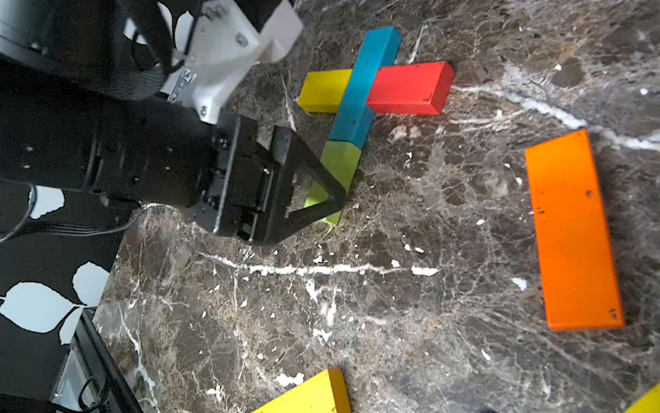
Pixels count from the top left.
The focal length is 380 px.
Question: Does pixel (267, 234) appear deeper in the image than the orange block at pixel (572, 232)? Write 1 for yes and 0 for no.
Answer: 1

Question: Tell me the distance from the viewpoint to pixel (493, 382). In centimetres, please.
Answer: Around 18.7 centimetres.

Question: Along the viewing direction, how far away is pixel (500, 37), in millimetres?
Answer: Pixel (500, 37) sits about 252 millimetres away.

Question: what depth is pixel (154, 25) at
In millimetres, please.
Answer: The depth is 158 millimetres.

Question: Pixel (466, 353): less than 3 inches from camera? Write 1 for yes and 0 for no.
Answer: 0

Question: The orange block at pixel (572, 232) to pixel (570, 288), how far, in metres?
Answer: Close to 0.025 metres.

